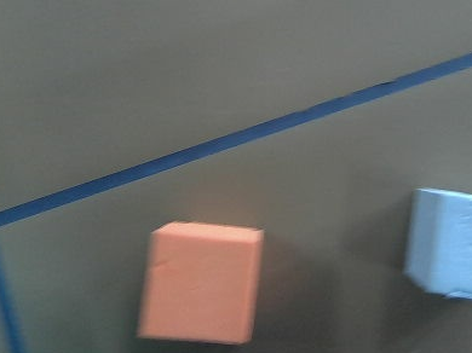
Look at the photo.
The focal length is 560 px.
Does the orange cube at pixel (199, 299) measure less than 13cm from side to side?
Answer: Yep
